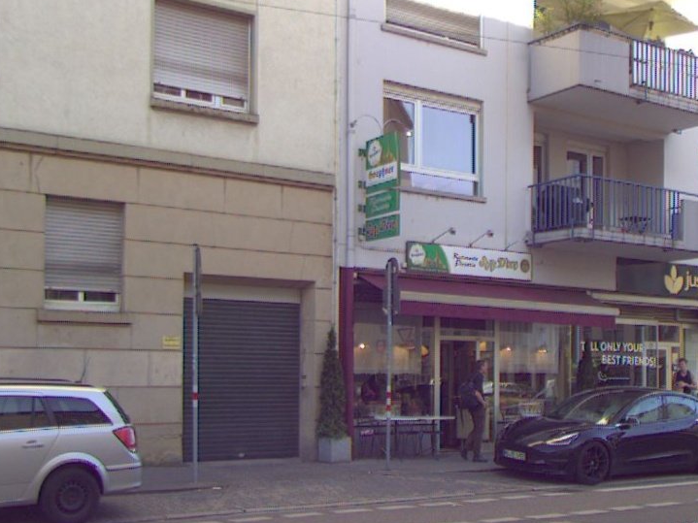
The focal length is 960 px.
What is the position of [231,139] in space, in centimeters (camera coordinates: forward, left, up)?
(1594, 190, 189)

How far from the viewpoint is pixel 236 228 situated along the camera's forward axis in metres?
15.8

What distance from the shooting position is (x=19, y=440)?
393 inches

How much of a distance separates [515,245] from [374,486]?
7484 millimetres

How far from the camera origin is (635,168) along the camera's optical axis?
72.4 ft

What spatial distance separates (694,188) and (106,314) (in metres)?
12.3

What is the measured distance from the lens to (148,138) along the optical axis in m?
15.1

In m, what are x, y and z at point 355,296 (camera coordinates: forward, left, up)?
(17.44, -0.14, -0.63)

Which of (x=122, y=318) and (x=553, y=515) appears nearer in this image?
(x=553, y=515)

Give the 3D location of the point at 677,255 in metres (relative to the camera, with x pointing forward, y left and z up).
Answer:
(21.73, -7.49, 0.12)

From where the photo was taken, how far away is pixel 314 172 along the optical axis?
16.6m

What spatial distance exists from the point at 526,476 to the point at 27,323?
25.1ft

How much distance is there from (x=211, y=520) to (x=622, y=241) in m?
12.3

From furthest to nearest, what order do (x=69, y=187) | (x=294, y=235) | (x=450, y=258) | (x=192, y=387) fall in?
(x=450, y=258) → (x=294, y=235) → (x=69, y=187) → (x=192, y=387)

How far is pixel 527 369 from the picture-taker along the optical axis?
68.2 ft

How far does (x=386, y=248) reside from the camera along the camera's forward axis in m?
17.4

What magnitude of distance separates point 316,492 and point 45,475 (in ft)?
11.8

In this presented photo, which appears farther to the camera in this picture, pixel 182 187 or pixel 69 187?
pixel 182 187

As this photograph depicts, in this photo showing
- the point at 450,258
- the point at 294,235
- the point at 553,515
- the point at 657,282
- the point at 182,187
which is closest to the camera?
the point at 553,515

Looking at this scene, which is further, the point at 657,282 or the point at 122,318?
the point at 657,282

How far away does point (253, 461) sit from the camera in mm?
14836

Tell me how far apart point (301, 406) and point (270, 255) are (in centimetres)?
255

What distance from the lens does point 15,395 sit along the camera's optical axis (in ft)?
33.4
